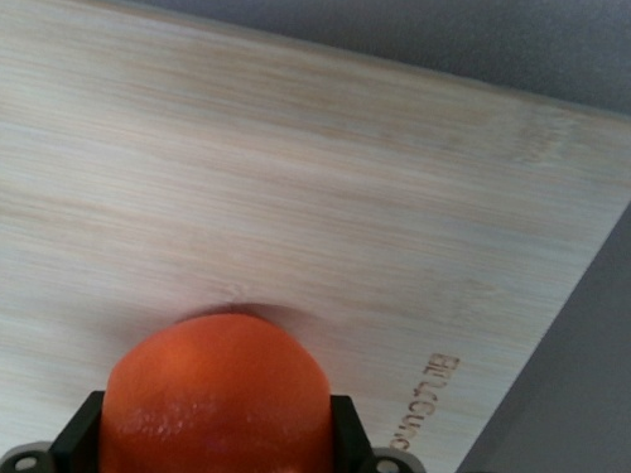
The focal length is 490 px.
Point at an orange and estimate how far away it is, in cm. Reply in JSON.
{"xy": [215, 439], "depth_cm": 12.3}
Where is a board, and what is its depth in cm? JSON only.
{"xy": [80, 172], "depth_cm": 14.3}
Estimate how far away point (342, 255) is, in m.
0.150
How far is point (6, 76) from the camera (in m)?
0.131
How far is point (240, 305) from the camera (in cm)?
16.2
